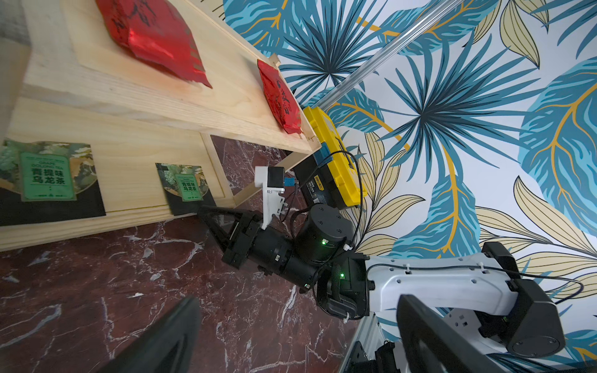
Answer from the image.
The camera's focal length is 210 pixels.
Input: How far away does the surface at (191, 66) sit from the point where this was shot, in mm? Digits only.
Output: 154
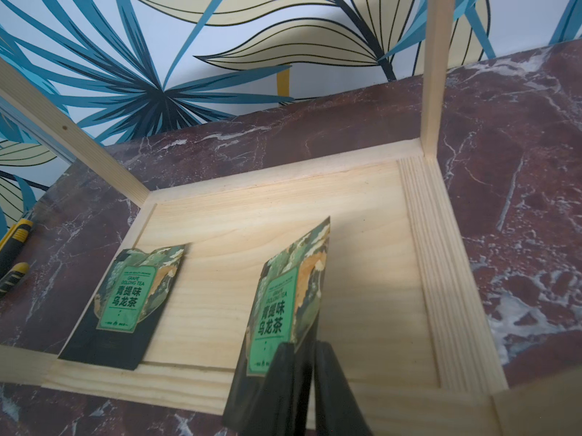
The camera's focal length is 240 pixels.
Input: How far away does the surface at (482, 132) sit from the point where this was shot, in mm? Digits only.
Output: 207
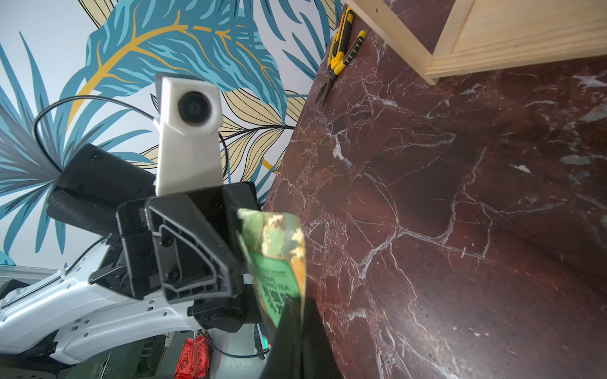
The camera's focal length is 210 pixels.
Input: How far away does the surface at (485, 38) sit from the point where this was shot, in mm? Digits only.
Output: 204
